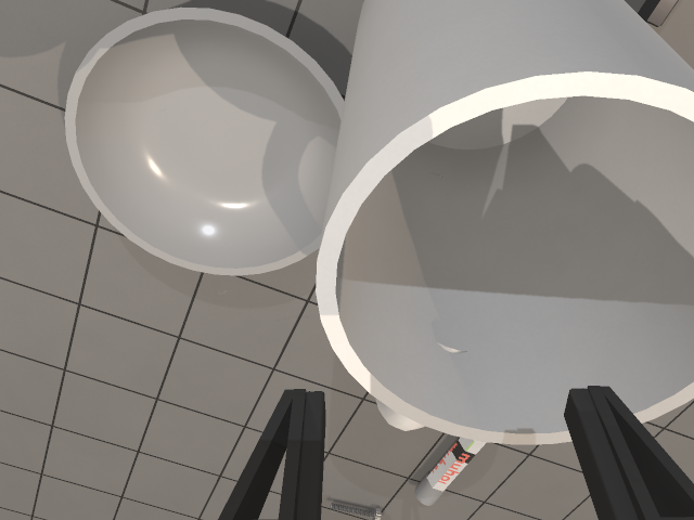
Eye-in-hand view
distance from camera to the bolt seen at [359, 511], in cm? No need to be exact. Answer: That's 32 centimeters.
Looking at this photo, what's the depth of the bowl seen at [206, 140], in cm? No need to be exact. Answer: About 21 centimeters from the camera.
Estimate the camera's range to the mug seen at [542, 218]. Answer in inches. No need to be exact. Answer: Roughly 6 inches from the viewpoint.
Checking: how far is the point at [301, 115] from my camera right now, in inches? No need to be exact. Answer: It's about 8 inches away.
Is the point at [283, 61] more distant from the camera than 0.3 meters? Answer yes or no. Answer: No.
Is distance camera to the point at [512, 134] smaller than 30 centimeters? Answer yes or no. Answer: Yes.
